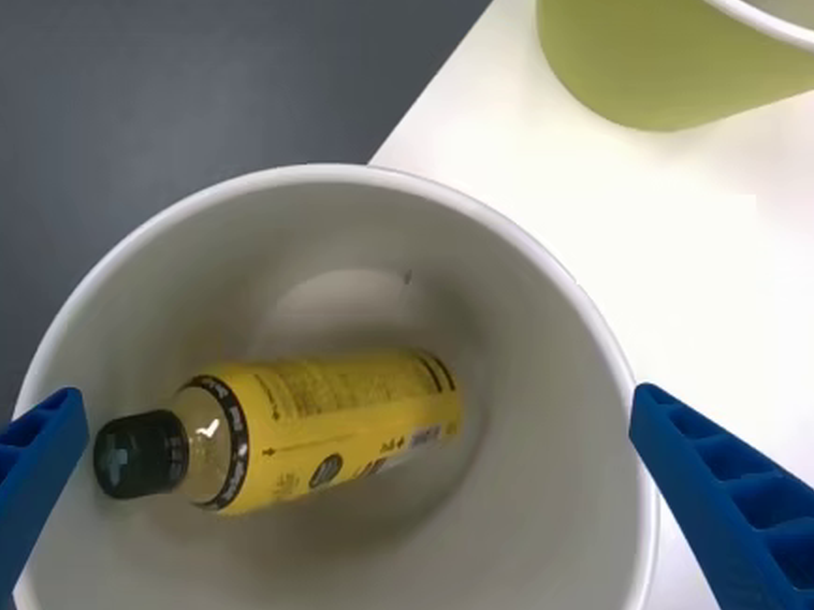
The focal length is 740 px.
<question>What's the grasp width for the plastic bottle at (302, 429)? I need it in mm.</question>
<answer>61 millimeters</answer>
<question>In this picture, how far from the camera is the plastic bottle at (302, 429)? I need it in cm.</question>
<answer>31.1 centimeters</answer>
